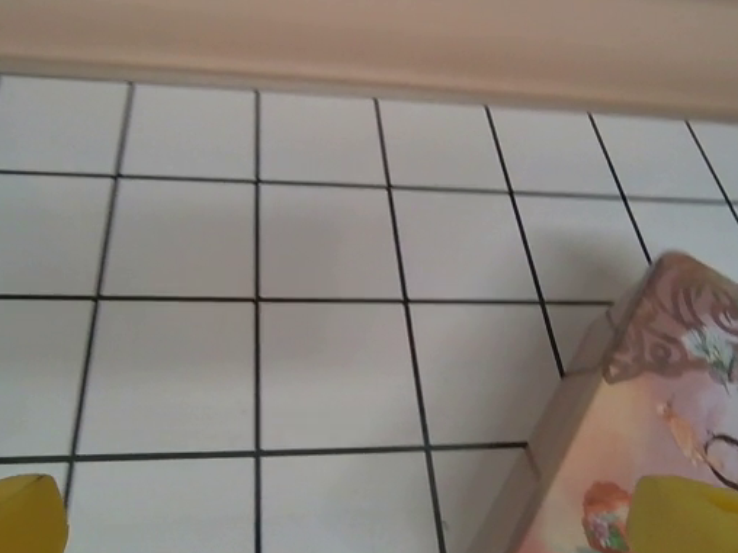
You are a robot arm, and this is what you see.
Say which is nearer to the lens: pixel <106, 64> or pixel <696, 124>.
Answer: I'd say pixel <106, 64>.
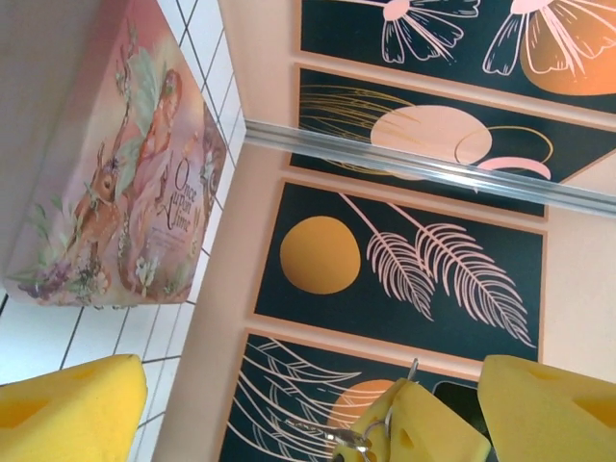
Say which is nearer to the lens: pixel <292, 360> or pixel <337, 45>.
Answer: I'd say pixel <337, 45>.
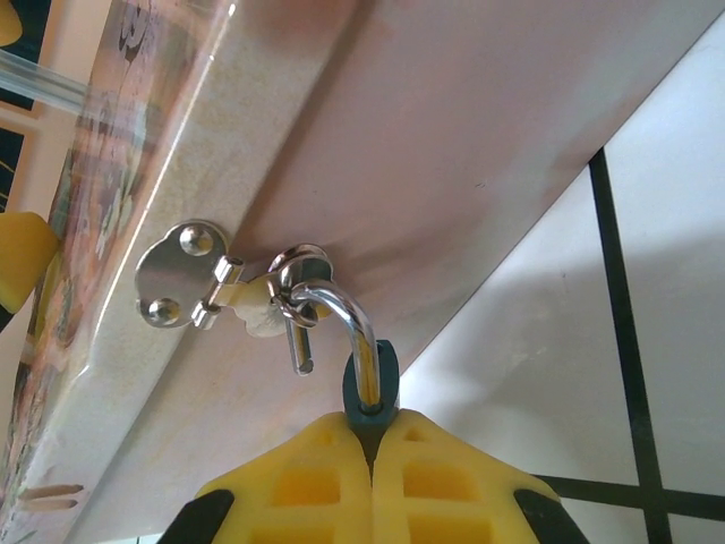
Say which is nearer to the lens: pixel <658, 81> or pixel <511, 256>.
Answer: I'd say pixel <658, 81>.
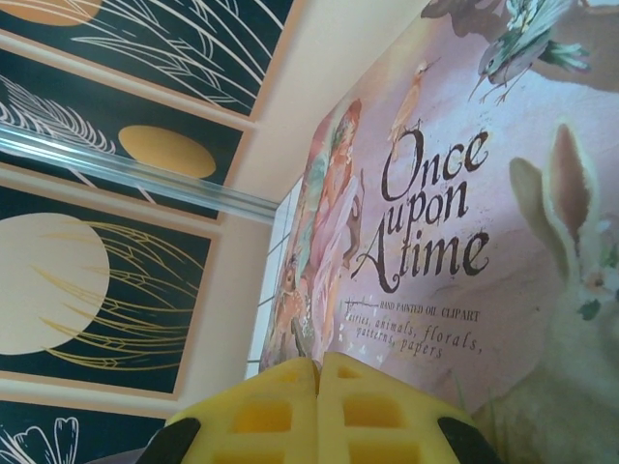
Say which is nearer to the lens: pixel <343, 243> or pixel <111, 428>.
Answer: I'd say pixel <343, 243>.
